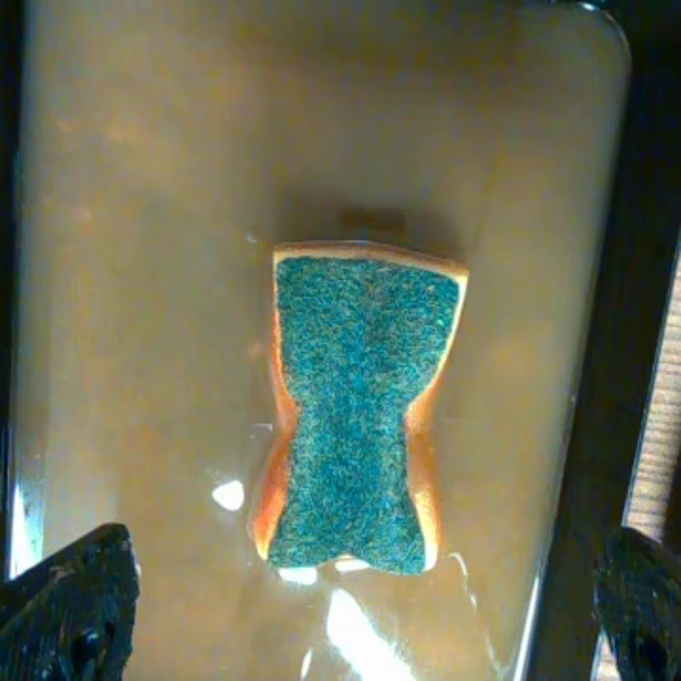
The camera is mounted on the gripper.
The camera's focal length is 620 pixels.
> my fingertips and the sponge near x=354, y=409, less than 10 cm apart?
Yes
